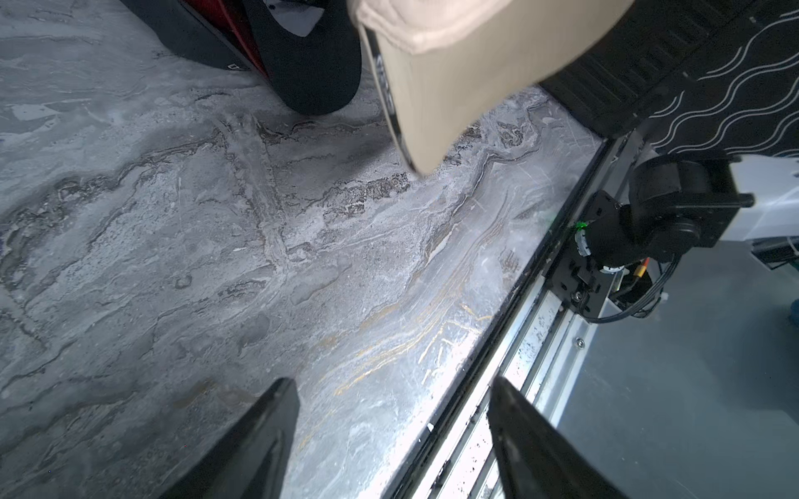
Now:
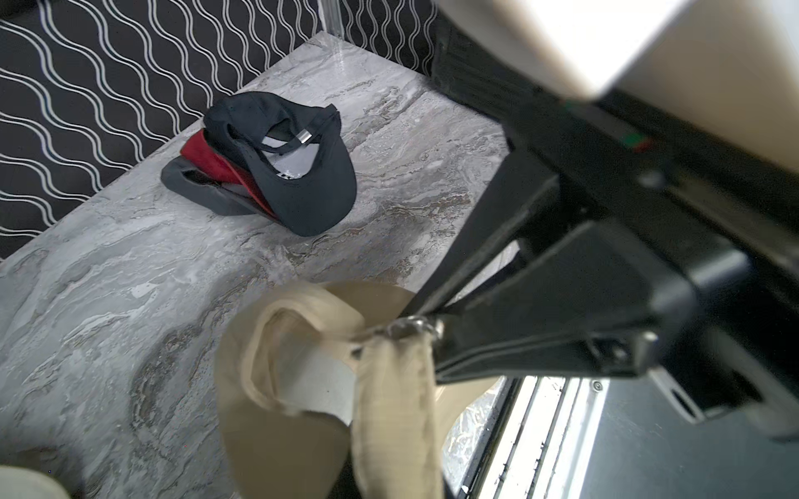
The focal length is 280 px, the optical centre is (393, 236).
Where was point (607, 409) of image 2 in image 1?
[586, 366]
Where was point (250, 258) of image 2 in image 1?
[207, 118]
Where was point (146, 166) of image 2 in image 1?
out of view
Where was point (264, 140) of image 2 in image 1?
out of view
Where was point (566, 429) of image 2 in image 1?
[544, 380]
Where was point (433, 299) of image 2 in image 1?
moved
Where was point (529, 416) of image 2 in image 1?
[510, 363]
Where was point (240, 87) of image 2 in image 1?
out of view
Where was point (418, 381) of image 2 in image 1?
moved
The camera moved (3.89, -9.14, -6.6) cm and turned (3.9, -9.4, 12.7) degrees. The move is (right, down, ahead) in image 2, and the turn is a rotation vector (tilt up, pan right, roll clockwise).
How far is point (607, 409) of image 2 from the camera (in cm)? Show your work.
Match in image 1: (586, 366)
Lens distortion: small, but non-square pixels can throw off triangulation
Depth ≈ 33.5 cm
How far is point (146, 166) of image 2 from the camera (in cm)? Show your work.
Match in image 1: out of view, so can't triangulate
Depth ≈ 51.0 cm
